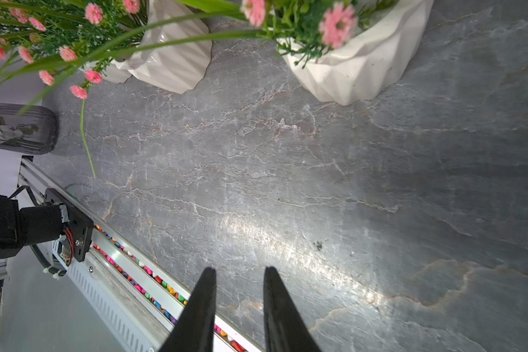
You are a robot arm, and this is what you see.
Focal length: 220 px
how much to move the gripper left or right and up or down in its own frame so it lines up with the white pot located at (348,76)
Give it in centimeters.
You'd move 6.5 centimeters right and 6.8 centimeters up.

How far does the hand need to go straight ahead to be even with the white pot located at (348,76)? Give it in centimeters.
Around 7.5 centimeters forward.

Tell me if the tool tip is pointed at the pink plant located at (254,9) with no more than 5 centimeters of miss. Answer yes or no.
no

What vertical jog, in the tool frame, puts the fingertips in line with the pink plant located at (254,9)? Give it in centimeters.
You'd move 9.5 centimeters up.

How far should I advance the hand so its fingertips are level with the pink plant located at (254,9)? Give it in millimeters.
17 millimeters.

